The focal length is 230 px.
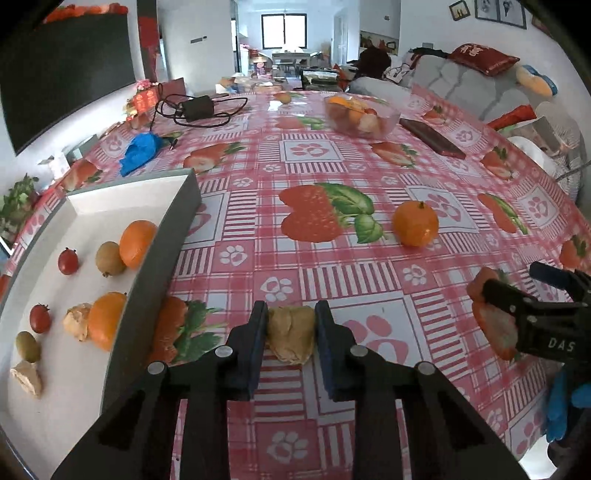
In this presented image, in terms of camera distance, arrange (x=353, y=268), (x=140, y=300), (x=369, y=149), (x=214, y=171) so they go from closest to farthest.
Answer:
(x=140, y=300) < (x=353, y=268) < (x=214, y=171) < (x=369, y=149)

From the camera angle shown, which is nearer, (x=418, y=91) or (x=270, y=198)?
(x=270, y=198)

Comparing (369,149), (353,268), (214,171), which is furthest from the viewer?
(369,149)

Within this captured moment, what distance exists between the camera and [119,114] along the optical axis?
1634 mm

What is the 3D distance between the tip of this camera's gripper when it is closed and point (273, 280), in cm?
2.4

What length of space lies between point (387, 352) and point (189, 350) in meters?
0.112

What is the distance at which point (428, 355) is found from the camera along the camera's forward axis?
10.5 centimetres

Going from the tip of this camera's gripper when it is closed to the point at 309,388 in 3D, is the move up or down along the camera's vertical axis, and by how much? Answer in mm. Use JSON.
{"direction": "down", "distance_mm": 35}

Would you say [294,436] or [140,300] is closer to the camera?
[294,436]

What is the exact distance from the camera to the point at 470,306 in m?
0.122

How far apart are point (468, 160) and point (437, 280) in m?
0.327

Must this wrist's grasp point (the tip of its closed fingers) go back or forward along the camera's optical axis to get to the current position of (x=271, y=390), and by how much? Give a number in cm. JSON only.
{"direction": "back", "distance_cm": 3.1}

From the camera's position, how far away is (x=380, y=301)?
13.1 cm

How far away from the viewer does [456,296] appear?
12.9cm

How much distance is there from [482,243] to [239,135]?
1.137 feet

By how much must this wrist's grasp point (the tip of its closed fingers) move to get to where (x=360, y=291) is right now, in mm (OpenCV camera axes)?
(45, -10, 6)

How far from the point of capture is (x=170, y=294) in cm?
13.6

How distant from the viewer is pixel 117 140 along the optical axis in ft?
1.055

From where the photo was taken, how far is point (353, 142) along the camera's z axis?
0.290 m

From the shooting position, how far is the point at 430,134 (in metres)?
0.335

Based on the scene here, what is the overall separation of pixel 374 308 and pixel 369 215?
87 mm

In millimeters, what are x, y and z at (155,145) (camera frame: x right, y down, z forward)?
(-206, -163, 276)

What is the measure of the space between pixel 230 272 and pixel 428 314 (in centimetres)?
13.4

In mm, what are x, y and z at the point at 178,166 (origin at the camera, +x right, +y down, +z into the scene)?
(-143, -110, 252)

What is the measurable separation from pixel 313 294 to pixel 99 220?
0.799 feet

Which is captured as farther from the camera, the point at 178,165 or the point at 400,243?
the point at 178,165

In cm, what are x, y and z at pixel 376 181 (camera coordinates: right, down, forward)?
(9.2, -7.5, 22.1)
